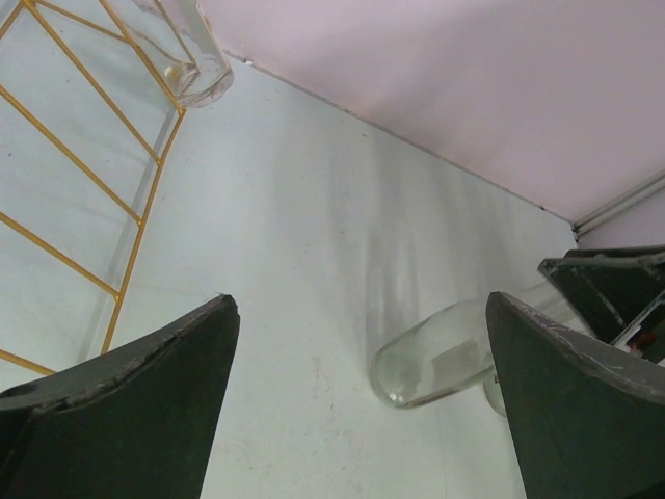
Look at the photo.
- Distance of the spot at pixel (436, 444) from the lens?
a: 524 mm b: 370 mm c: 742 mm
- a
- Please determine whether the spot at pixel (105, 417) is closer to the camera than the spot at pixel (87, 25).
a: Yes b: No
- a
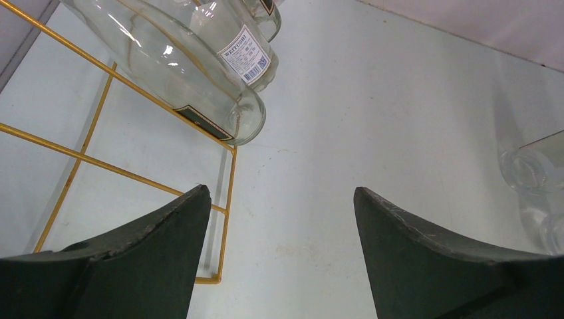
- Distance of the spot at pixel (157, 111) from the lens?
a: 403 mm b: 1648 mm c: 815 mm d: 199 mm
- a
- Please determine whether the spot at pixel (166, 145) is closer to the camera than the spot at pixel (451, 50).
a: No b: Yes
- b
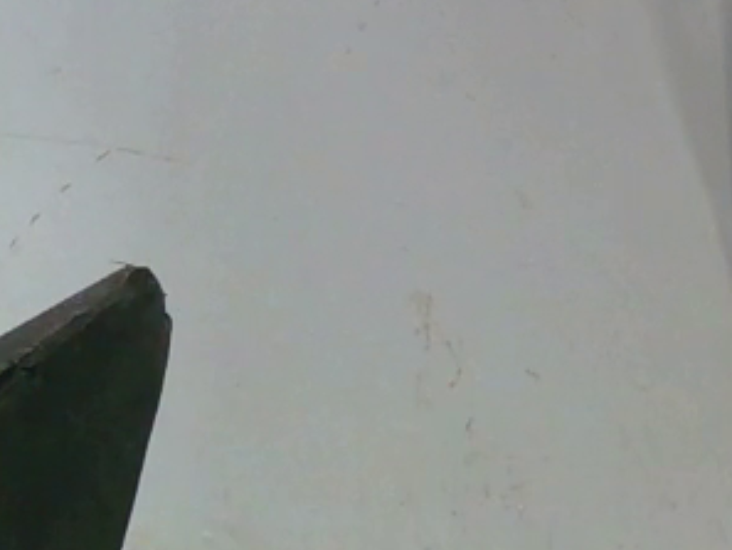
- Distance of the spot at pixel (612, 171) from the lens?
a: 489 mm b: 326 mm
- a
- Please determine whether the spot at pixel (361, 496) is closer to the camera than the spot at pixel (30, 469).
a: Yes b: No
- b
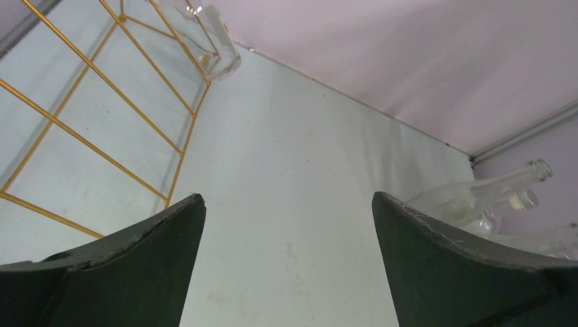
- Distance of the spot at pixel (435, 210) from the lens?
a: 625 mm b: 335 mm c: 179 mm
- a
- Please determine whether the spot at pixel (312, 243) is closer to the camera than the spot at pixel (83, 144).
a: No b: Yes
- a
